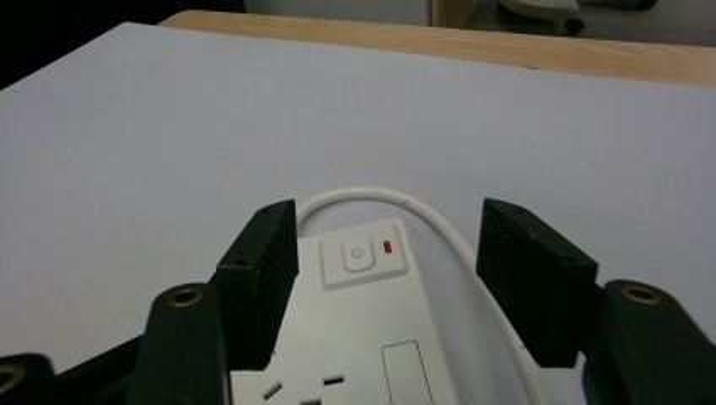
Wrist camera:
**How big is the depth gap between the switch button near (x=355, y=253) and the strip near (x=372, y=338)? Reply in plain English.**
The front-to-back separation from the strip near (x=372, y=338) back to the switch button near (x=355, y=253) is 2.5 centimetres.

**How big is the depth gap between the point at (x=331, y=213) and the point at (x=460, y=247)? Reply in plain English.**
The front-to-back separation from the point at (x=460, y=247) back to the point at (x=331, y=213) is 4.0 centimetres.

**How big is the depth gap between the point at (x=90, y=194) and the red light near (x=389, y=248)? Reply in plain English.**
The front-to-back separation from the red light near (x=389, y=248) back to the point at (x=90, y=194) is 10.6 centimetres.

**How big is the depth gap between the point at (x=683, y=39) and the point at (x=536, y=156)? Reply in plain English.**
The front-to-back separation from the point at (x=536, y=156) back to the point at (x=683, y=39) is 103.1 centimetres.

